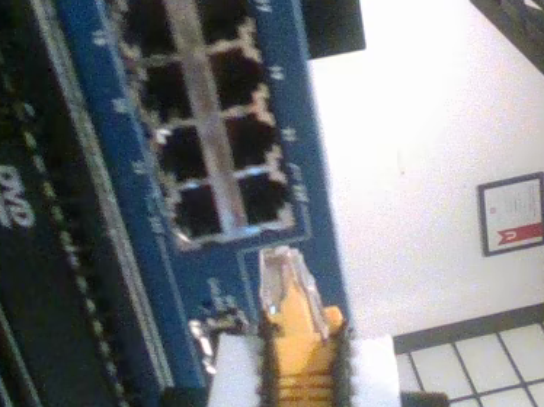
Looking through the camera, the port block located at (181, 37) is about sixteen centimetres away.
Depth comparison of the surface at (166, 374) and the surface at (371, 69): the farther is the surface at (371, 69).
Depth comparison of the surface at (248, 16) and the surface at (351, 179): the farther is the surface at (351, 179).
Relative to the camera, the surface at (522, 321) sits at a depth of four hundred thirty-five centimetres.
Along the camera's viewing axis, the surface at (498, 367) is four hundred seven centimetres out.
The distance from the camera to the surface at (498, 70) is three hundred eighty-four centimetres.
